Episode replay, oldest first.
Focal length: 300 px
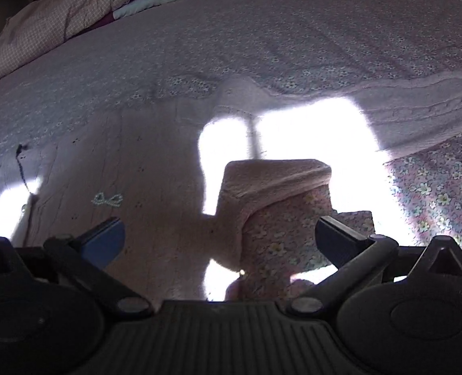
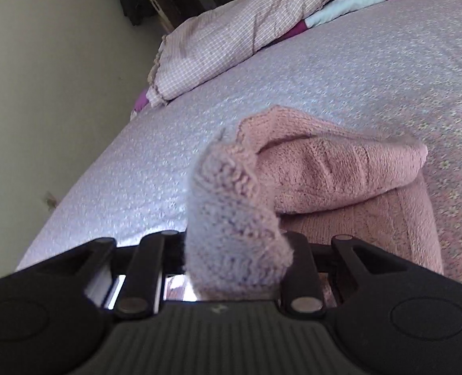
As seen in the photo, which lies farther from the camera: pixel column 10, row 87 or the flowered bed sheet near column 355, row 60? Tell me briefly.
Pixel column 10, row 87 is the farther one.
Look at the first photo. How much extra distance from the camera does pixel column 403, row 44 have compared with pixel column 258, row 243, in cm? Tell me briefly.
Pixel column 403, row 44 is farther by 14.8 centimetres.
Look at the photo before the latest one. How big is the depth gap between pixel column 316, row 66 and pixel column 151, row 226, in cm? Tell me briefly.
11.3 centimetres farther.
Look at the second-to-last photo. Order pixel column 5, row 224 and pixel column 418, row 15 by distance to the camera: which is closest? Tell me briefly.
Should be pixel column 5, row 224.
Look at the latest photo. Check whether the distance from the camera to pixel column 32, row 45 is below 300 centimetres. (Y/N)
Y.
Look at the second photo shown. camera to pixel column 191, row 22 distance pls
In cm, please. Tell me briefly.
That's 110.8 centimetres.
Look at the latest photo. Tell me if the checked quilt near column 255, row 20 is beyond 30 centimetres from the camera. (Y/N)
Y.
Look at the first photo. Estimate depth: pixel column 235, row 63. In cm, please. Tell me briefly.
About 39.3 centimetres from the camera.
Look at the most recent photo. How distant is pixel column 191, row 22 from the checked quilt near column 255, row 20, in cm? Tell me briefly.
Around 43.5 centimetres.
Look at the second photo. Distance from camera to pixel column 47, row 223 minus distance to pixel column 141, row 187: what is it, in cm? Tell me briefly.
Depth difference is 12.3 centimetres.
